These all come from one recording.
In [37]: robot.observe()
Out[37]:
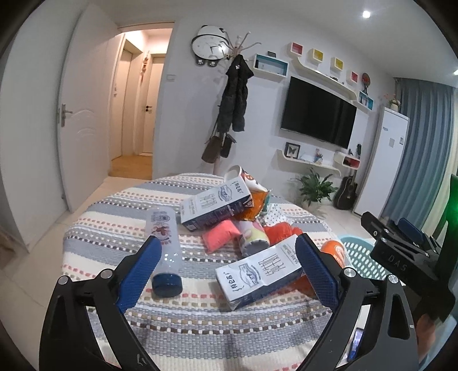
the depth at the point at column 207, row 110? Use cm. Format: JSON {"result_cm": 170.0}
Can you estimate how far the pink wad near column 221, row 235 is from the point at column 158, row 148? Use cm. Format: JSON {"result_cm": 179.4}
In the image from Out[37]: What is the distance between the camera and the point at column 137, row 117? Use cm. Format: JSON {"result_cm": 284.6}
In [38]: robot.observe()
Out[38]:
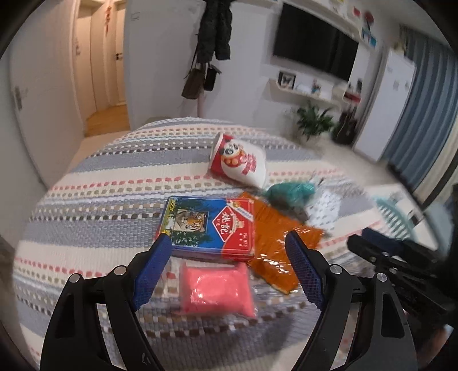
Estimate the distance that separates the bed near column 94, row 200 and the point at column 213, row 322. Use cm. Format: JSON {"result_cm": 20.3}
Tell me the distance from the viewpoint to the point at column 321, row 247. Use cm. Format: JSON {"result_cm": 18.7}
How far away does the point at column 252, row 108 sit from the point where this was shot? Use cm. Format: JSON {"result_cm": 168.9}
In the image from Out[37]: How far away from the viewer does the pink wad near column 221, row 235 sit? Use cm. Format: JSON {"result_cm": 29.3}
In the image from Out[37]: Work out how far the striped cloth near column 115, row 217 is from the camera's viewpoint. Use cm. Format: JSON {"result_cm": 31.2}
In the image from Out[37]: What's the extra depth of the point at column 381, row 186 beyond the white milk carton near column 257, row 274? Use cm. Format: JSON {"result_cm": 164.0}
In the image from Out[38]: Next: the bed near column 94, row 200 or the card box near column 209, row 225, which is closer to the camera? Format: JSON {"result": "card box"}
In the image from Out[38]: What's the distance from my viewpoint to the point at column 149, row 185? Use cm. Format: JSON {"result_cm": 21.3}
